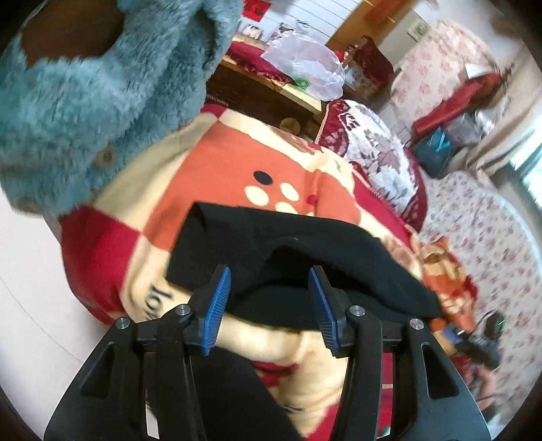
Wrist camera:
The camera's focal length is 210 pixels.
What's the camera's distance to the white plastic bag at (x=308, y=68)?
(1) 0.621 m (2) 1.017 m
1
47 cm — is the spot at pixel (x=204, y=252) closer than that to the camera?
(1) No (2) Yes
2
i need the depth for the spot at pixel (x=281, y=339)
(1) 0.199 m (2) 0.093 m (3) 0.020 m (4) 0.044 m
1
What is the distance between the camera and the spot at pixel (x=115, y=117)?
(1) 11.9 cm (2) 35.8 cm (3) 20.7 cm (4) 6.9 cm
1
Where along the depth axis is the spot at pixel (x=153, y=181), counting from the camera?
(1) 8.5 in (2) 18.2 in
1
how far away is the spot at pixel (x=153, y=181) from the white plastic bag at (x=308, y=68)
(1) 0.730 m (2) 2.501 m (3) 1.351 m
1
